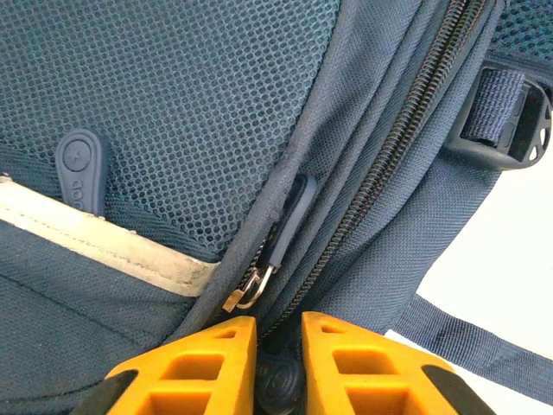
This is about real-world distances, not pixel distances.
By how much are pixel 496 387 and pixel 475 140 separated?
0.14m

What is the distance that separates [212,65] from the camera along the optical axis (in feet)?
0.27

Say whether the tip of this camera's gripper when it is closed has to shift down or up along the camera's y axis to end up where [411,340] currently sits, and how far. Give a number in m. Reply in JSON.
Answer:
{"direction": "down", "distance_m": 0.034}

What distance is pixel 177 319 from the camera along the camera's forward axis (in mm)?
88

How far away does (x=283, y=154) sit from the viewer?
0.272 feet

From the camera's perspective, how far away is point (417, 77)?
0.09 m

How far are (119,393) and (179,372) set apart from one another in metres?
0.02

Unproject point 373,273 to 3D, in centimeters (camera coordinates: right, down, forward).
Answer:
(3.3, 2.2, 10.9)

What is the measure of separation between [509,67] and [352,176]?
0.06m

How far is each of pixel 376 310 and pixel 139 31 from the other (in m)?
0.10

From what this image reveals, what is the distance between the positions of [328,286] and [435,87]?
6.8 centimetres

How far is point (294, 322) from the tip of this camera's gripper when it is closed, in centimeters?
0.8

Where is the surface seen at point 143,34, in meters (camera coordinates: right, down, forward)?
(-0.033, -0.044, 0.085)

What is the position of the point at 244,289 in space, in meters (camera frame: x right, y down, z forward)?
(-0.007, 0.021, 0.083)

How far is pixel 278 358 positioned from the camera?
0.284 feet

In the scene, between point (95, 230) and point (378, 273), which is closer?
point (95, 230)

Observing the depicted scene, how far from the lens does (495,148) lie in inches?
4.19

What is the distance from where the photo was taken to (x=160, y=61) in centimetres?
8.5

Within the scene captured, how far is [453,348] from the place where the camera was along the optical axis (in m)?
0.17

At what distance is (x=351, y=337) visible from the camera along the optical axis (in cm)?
7.4

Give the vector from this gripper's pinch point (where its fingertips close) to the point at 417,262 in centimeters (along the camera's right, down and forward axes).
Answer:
(4.9, -1.5, 2.1)

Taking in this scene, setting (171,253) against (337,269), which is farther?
(337,269)

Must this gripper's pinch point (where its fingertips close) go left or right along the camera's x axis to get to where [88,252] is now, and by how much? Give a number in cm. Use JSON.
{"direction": "left", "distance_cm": 4.5}

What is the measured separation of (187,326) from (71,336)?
35 mm
